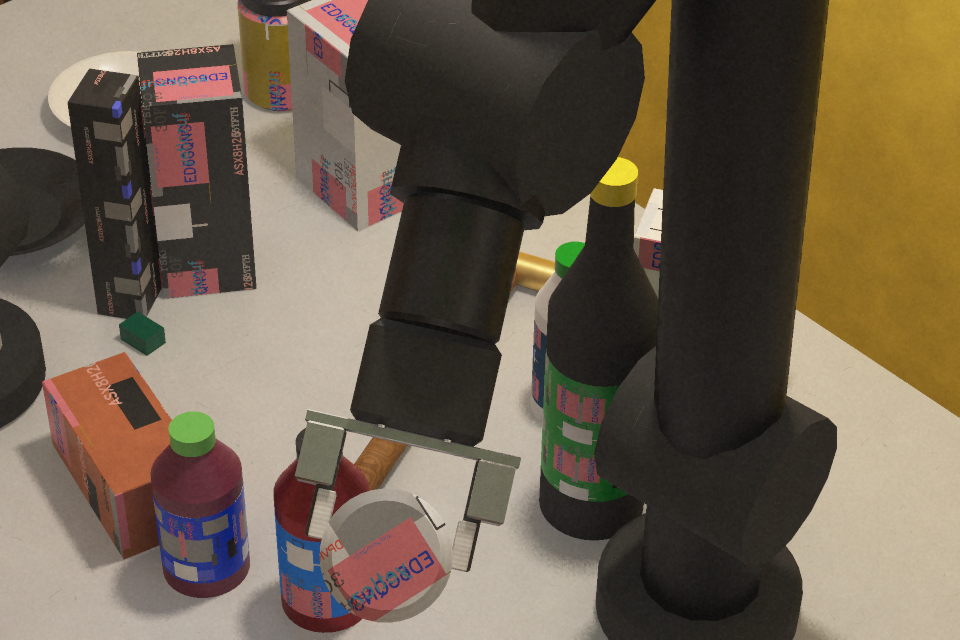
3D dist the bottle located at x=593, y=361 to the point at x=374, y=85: 1.2 feet
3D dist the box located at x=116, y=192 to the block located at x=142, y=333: 0.4 feet
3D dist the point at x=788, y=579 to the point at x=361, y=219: 1.7 feet
